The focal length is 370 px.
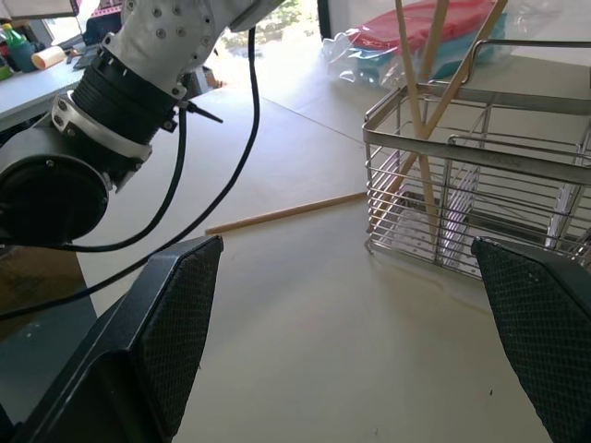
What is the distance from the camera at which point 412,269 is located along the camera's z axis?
33.3 cm

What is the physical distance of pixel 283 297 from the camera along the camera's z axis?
1.100ft

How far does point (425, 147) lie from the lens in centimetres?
23.1

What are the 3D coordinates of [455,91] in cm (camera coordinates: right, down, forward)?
(13.1, -10.4, 28.9)

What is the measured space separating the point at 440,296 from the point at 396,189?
9.8cm

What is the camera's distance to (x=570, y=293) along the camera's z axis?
0.215ft

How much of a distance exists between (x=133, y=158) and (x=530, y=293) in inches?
9.45

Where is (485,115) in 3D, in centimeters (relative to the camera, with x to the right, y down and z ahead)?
(15.5, -8.4, 28.9)

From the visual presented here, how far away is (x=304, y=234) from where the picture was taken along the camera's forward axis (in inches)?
15.54

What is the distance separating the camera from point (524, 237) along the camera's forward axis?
32.2 centimetres

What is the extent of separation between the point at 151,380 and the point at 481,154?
0.21 m

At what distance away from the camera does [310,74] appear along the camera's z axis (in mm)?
750

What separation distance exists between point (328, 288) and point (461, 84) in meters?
0.20

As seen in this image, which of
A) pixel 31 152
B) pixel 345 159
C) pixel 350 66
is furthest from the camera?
pixel 350 66

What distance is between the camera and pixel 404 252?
0.34 meters

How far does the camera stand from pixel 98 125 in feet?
0.75

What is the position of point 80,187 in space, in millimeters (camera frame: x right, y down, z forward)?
(-128, -20, 218)

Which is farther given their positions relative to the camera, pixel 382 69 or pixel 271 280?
pixel 382 69

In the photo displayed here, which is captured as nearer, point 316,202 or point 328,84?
point 316,202

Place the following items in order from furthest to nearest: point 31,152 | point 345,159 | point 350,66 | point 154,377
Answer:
point 350,66 → point 345,159 → point 31,152 → point 154,377

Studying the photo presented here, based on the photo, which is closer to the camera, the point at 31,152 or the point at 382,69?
the point at 31,152

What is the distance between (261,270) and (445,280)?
172 millimetres

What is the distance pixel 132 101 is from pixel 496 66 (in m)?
0.63
